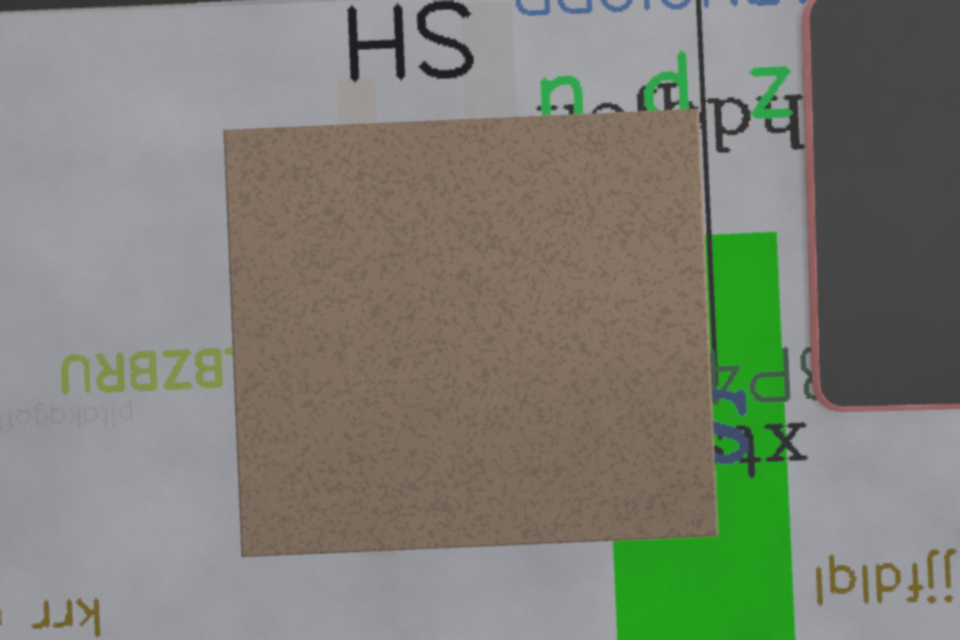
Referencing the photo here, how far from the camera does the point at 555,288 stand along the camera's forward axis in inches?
37.53

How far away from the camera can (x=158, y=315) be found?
3.293 ft

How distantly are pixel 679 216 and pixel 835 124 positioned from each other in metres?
0.082

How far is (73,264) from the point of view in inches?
39.53

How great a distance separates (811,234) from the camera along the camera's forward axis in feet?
3.271

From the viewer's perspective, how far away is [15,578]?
1002 mm

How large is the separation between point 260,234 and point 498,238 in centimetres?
8.3

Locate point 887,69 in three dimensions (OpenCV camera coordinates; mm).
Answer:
(148, -91, 997)

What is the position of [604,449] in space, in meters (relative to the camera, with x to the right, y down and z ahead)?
(0.043, 0.045, 0.952)

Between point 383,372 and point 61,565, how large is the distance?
0.483 ft

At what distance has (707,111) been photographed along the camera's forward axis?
1.005 m

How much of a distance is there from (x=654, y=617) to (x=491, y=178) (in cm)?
17.5

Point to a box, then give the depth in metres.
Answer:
(470,333), 0.953 metres

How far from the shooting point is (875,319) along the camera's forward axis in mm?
995

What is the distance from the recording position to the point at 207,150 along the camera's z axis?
100.5 centimetres
